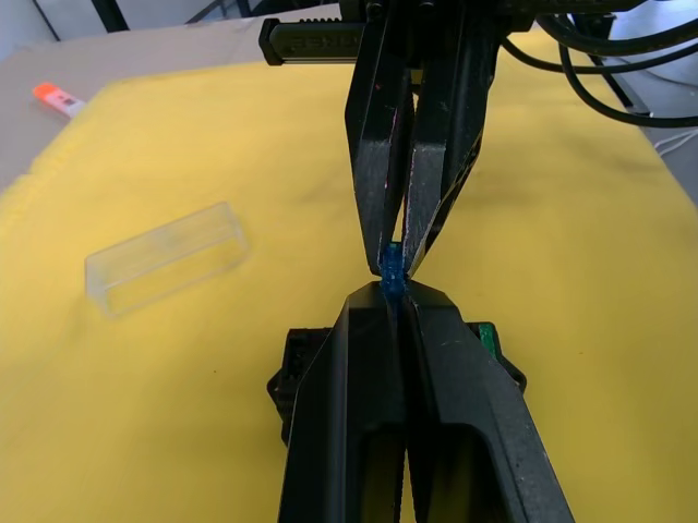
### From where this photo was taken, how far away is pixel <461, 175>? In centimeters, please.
approximately 10.1cm

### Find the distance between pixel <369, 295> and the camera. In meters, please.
approximately 0.084m

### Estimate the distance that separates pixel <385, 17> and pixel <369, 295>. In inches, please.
approximately 3.0in

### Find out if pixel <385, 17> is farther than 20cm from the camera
no

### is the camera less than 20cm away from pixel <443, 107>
yes

